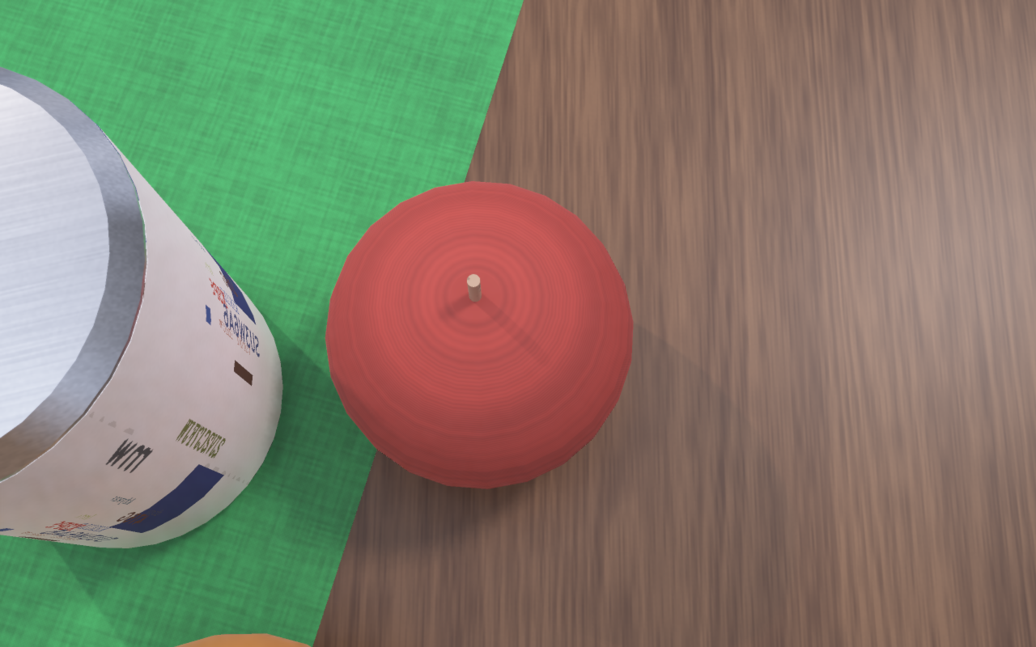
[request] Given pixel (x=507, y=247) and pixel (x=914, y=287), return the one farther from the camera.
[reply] Pixel (x=914, y=287) is further.
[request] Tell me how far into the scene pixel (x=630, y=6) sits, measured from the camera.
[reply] Its depth is about 295 mm.
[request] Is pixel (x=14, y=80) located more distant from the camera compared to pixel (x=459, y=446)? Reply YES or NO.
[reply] NO.
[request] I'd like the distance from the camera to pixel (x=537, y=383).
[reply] Pixel (x=537, y=383) sits about 208 mm away.
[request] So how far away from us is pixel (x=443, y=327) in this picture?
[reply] About 206 mm from the camera.
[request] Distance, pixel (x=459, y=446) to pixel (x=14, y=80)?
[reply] approx 103 mm
